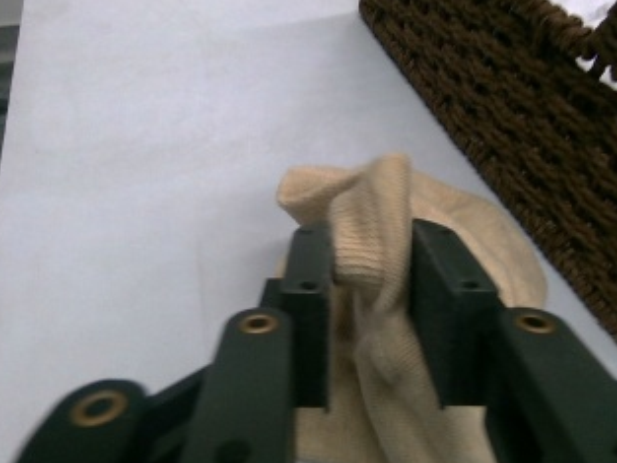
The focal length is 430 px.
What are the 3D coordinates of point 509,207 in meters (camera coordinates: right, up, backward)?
(0.087, 0.010, -0.181)

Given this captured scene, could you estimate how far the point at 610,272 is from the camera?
0.469 feet

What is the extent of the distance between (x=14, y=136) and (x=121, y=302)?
4.31 inches

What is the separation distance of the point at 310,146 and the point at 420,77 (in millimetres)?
73

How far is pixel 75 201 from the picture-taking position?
181 mm

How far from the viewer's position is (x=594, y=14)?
0.228 metres

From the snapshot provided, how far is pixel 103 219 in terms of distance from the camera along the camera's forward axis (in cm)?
17.6

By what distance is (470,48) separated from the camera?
0.594 ft

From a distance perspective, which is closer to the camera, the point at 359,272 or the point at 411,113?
the point at 359,272

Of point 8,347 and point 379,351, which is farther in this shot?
point 8,347

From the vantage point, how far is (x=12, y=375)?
13.9cm

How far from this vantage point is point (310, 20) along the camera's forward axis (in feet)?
0.894

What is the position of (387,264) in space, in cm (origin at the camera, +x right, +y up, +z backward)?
(1.9, -0.8, -10.0)

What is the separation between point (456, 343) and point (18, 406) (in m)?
0.133

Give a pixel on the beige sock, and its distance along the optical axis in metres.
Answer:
(373, 241), 0.107 metres

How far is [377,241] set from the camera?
106mm

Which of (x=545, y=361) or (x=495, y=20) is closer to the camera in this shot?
(x=545, y=361)

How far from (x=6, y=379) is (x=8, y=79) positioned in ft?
4.607
